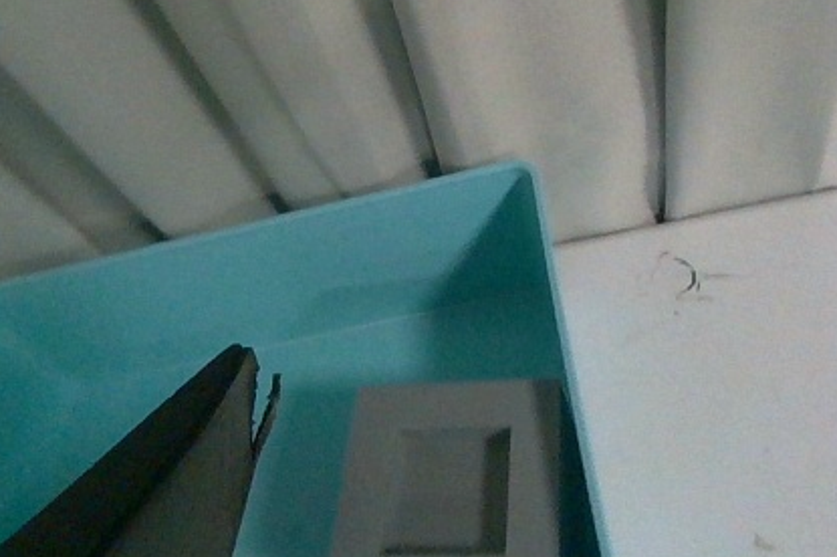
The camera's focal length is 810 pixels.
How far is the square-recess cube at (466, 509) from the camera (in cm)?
31.3
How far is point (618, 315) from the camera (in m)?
0.428
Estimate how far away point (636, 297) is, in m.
0.433
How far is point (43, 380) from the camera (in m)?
0.456
